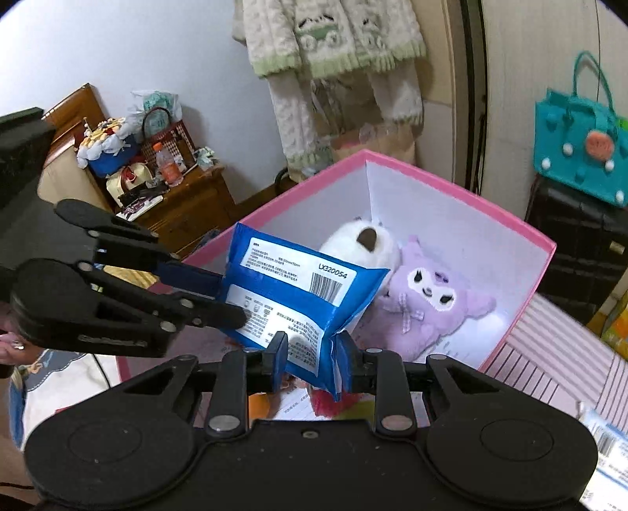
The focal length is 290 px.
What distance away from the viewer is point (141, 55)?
0.826 metres

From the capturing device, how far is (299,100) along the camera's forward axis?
789 millimetres

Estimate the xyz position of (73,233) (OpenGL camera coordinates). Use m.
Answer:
(-0.142, 0.024, -0.133)

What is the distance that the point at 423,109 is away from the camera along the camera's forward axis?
98.7 centimetres

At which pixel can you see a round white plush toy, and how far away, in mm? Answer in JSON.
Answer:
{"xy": [361, 244], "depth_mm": 248}

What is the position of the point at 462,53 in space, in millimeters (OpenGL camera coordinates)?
(563, 800, -725)

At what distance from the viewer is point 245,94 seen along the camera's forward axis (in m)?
1.215

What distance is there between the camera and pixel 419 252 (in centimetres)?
27.1

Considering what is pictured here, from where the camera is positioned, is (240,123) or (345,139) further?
(240,123)

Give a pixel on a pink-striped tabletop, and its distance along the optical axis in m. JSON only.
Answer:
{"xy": [550, 354], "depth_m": 0.202}

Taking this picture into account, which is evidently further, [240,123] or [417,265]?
[240,123]

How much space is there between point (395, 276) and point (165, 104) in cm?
118.2

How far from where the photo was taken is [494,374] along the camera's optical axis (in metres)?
0.212

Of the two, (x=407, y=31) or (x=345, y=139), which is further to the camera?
(x=345, y=139)

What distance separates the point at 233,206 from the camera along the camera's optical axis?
1.109 metres

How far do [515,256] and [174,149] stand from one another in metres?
1.123

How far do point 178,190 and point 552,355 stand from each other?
107.2cm

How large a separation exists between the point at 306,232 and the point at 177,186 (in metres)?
0.853

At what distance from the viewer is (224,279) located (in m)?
0.214
